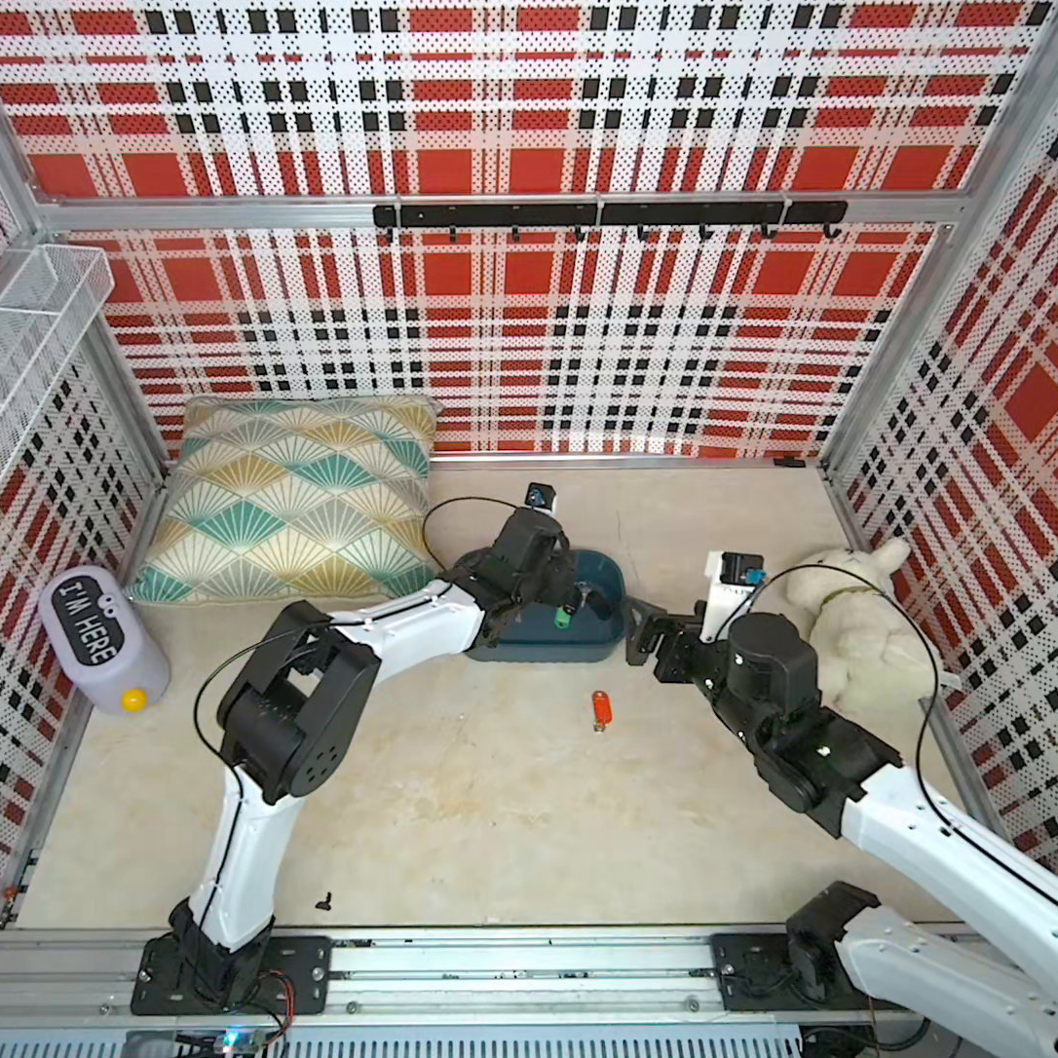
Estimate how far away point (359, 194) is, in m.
0.921
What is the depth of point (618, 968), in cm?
76.5
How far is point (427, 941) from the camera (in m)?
0.782
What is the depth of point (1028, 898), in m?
0.456
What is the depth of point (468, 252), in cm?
98.9
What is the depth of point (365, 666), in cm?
53.9
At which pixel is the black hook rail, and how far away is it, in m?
(768, 214), 0.901 m
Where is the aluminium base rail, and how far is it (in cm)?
(622, 1007), 74.0 cm
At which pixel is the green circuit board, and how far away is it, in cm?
(225, 1045), 70.3 cm
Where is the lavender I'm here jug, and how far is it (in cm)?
(112, 658), 87.6 cm
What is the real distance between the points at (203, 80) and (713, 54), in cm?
57.6
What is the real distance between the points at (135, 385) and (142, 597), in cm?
40.8
